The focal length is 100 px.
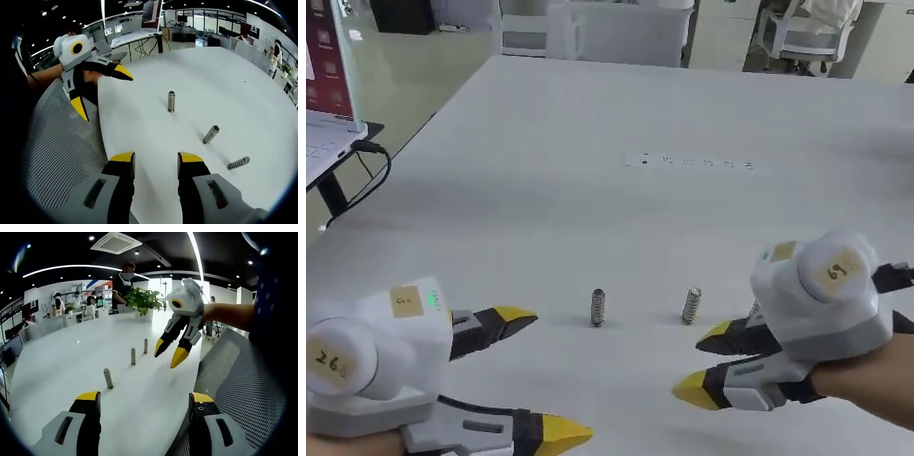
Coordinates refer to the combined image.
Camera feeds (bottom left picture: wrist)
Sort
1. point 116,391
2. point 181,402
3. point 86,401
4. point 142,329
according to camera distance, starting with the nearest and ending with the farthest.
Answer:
point 86,401
point 181,402
point 116,391
point 142,329

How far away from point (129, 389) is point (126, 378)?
0.042 m

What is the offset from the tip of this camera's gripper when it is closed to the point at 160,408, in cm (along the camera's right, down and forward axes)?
(2.4, 7.1, 6.6)

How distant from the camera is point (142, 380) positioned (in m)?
0.257

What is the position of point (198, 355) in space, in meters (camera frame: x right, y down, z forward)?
(0.222, 0.036, 0.386)

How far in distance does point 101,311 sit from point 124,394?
308.8cm

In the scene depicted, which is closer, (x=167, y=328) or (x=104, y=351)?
(x=167, y=328)

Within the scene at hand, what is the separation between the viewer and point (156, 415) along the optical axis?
16.5 centimetres

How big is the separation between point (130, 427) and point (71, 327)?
1042mm

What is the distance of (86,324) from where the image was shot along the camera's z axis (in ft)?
2.753

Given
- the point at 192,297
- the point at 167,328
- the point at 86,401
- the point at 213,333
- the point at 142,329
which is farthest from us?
the point at 213,333

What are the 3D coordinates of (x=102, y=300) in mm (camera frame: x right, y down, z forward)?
(-1878, -1957, 3502)

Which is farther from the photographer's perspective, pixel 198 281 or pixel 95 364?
pixel 198 281

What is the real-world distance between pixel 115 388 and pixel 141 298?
0.775m

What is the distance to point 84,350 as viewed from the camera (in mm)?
389

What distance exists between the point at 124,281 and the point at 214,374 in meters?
1.586

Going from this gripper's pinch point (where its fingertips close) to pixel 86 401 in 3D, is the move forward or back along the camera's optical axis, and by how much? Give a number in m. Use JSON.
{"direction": "back", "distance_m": 0.042}

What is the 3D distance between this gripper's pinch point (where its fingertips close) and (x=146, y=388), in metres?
0.126

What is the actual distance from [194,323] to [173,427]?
22.5cm

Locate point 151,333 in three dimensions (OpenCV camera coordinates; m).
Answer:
(0.029, -0.092, 0.618)

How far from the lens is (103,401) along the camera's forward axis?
0.185 m

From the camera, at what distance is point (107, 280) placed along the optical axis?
428.6cm

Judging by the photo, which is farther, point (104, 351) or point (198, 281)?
point (198, 281)

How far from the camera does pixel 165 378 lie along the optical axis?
0.268m

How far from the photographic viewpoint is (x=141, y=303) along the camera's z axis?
2.634 ft

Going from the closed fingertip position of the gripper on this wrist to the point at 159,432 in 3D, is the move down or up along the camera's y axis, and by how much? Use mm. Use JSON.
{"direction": "down", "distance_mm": 97}

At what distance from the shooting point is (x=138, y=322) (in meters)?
0.890
